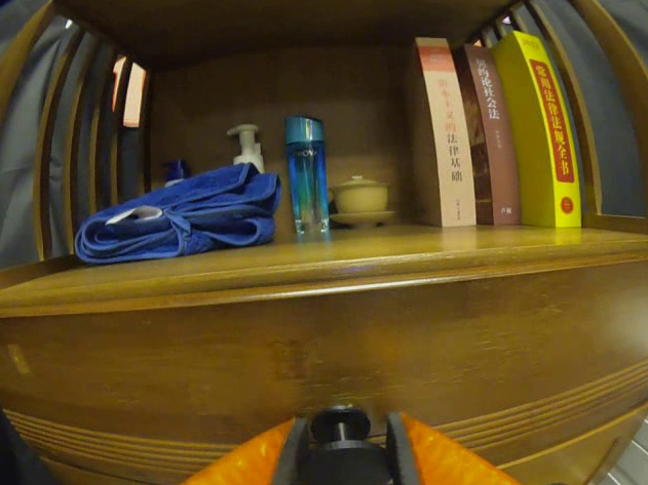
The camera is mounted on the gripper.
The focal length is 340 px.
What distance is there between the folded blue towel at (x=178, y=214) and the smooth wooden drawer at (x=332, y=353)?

176 mm.

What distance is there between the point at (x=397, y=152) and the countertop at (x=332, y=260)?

403 mm.

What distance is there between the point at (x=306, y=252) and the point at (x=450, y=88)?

291 mm.

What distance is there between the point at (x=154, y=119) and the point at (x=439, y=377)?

568 mm.

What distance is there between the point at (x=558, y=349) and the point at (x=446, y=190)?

234 mm.

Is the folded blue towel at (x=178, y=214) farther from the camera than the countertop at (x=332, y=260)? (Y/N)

Y.

